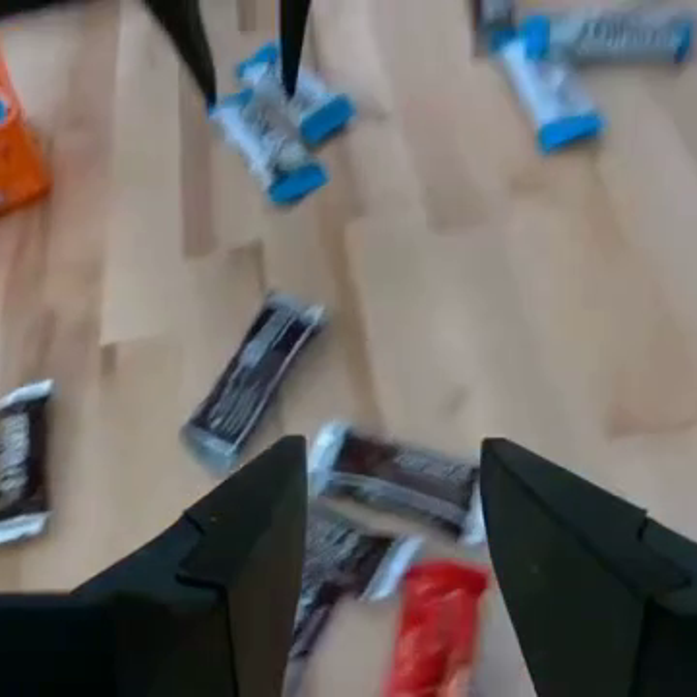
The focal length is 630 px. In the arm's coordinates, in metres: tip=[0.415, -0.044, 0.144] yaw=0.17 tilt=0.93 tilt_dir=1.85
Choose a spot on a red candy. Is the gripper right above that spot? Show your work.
Red candy: pixel (442, 583)
Going straight down, the gripper lands at: (427, 610)
Error right in the image ≈ 0.007 m
Error up in the image ≈ 0.009 m
Image right, in the arm's axes = (cos(yaw), sin(yaw)) = (cos(0.17), sin(0.17)) = (0.986, 0.169)
Image up, in the arm's axes = (-sin(yaw), cos(yaw)) = (-0.169, 0.986)
Move = error right · image right + error up · image up = 0.007 · (0.986, 0.169) + 0.009 · (-0.169, 0.986) = (0.005, 0.010) m
Target = tip + move = (0.415, -0.044) + (0.005, 0.010) = (0.420, -0.034) m
Length of the move = √(0.005² + 0.010²) = 0.011 m
Lined up (within 0.02 m)? 0.011 < 0.02, so yes
